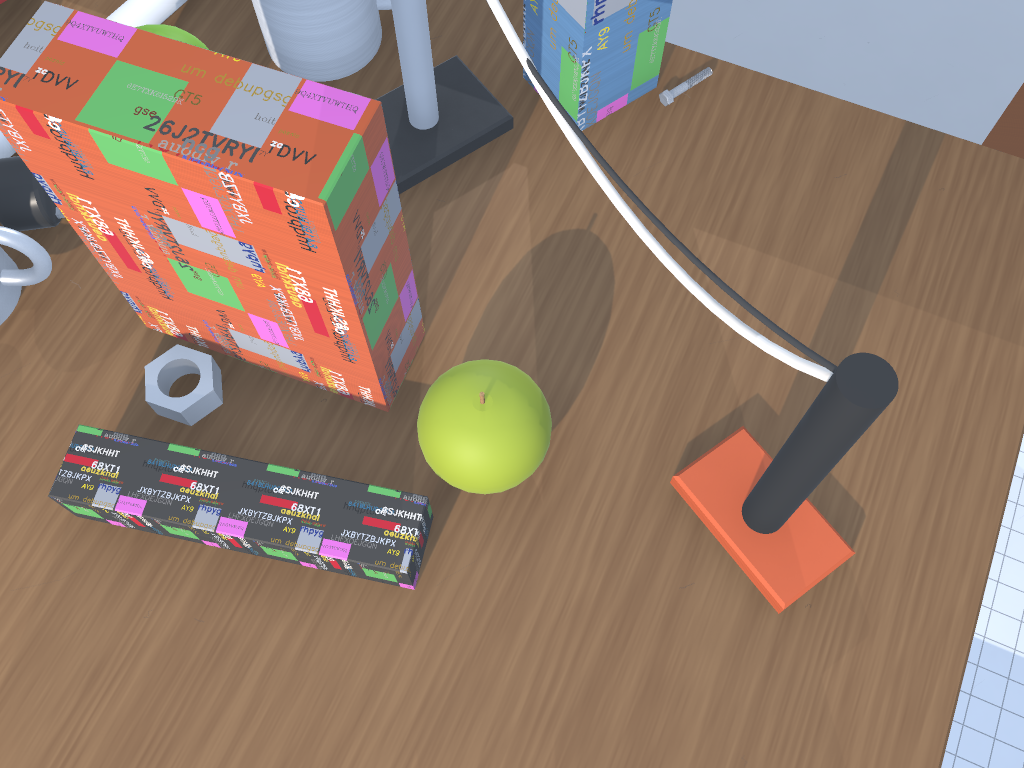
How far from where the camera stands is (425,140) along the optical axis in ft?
2.083

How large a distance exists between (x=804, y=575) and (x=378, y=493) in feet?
0.754

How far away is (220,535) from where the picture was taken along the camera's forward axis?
50.7 cm

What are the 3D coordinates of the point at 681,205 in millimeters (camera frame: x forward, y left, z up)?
(630, -110, 116)

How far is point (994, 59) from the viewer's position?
100.5 centimetres

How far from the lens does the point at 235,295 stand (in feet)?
1.629

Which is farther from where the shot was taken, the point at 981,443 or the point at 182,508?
the point at 981,443

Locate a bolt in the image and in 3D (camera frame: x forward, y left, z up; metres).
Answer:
(684, 86), at (0.662, -0.118, 0.203)

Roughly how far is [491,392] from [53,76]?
245 mm

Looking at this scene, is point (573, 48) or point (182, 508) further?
point (573, 48)

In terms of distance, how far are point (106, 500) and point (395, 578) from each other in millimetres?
157

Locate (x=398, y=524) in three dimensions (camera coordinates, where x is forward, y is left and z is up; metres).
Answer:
(0.503, 0.059, -0.073)

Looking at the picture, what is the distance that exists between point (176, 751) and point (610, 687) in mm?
225

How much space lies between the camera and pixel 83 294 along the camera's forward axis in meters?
0.606

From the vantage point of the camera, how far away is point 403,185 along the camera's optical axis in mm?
628

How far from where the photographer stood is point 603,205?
63.1cm

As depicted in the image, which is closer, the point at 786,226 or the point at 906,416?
the point at 906,416

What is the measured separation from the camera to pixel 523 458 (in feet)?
1.657
